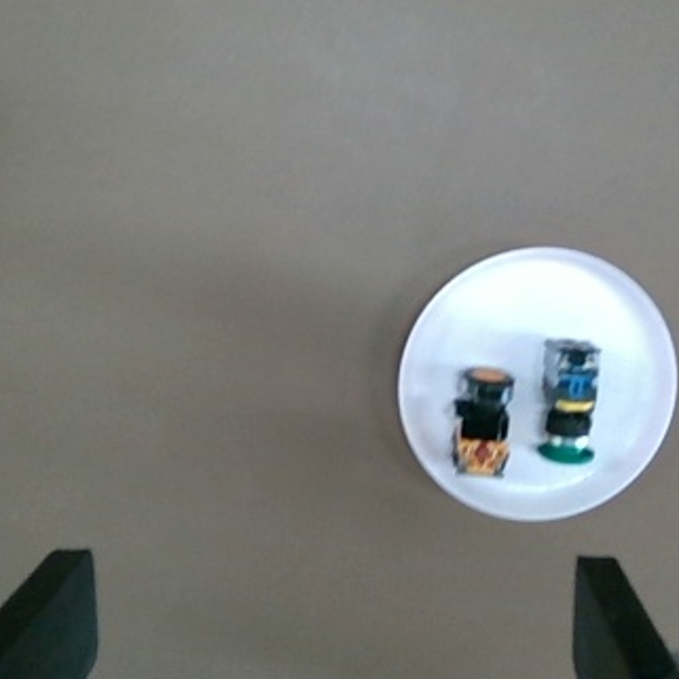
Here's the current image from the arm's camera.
Q: i wonder if the white plate @ x=515, y=301 is wider than 400 millimetres
A: no
